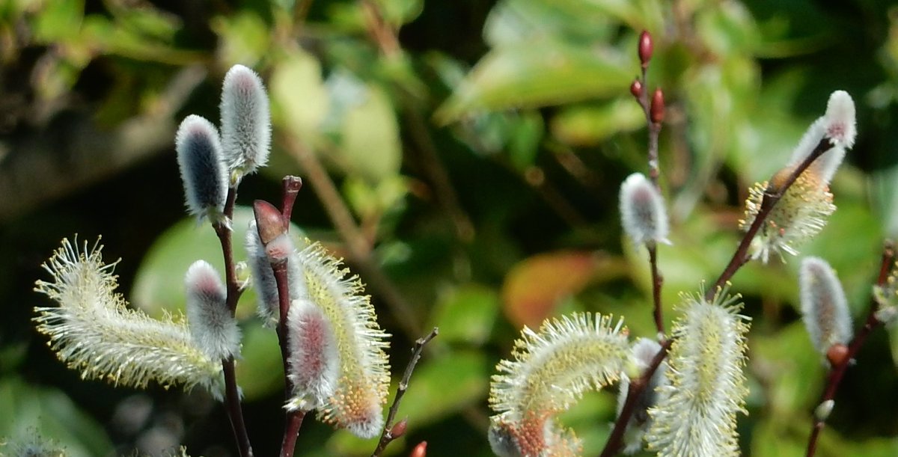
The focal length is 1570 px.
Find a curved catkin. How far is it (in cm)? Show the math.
Location: (349, 343)
Edge pixels: (319, 244), (372, 436)
Size in the image = √((372 − 319)² + (436 − 244)²) = 199 px
Actual size ≈ 3.6 cm
Depth = focal length × actual size / size in the image = 1570 × 3.6 / 199 = 28.4 cm
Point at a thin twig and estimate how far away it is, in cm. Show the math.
Location: (762, 215)
Edge pixels: (705, 298), (823, 138)
Size in the image = √((823 − 705)² + (298 − 138)²) = 199 px
Actual size ≈ 3.7 cm
Depth = focal length × actual size / size in the image = 1570 × 3.7 / 199 = 29.2 cm
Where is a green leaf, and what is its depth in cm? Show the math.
Location: (537, 79)
Edge pixels: (438, 110), (632, 63)
Size in the image = √((632 − 438)² + (110 − 63)²) = 200 px
Actual size ≈ 6.6 cm
Depth = focal length × actual size / size in the image = 1570 × 6.6 / 200 = 51.8 cm
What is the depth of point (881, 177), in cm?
52.6
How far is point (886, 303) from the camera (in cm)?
31.0
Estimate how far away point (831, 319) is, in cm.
31.2
